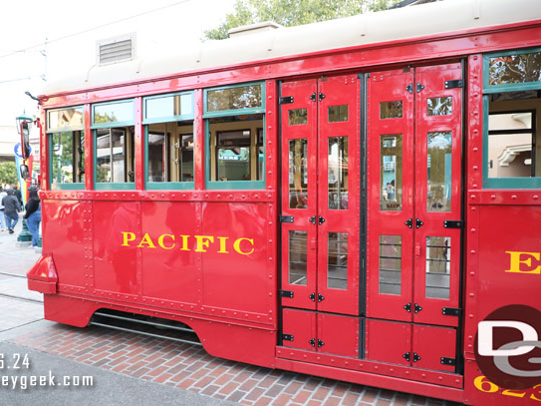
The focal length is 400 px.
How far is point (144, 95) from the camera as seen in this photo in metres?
4.16

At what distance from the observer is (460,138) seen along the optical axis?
3.00 meters

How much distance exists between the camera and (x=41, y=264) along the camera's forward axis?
493 cm

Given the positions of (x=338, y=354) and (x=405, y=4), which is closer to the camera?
(x=338, y=354)

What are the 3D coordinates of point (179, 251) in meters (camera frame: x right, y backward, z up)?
(-0.92, -4.01, -0.49)

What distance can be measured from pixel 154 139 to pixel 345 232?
2307mm

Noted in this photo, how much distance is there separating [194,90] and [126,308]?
247 centimetres

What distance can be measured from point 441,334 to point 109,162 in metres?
3.81

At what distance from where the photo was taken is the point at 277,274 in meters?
3.60

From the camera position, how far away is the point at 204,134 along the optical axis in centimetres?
386

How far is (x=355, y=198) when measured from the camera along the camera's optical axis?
10.9 feet

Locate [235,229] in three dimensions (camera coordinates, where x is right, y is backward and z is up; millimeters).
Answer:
(-329, -3737, -253)

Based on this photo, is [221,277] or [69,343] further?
[69,343]

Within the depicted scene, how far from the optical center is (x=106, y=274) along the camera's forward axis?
14.7ft

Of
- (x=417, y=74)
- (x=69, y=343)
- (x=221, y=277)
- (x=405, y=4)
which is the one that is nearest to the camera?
(x=417, y=74)

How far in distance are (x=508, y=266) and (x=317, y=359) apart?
1.69 m

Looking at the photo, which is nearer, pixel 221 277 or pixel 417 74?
pixel 417 74

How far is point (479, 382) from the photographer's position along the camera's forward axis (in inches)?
116

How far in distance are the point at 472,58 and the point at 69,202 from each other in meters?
4.43

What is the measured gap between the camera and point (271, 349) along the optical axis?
3.62m

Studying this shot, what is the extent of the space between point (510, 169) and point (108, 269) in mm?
4096

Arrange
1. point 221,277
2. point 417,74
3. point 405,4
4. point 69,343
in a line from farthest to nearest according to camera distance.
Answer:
point 405,4
point 69,343
point 221,277
point 417,74

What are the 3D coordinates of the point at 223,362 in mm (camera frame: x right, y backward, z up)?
(-477, -4038, -1621)
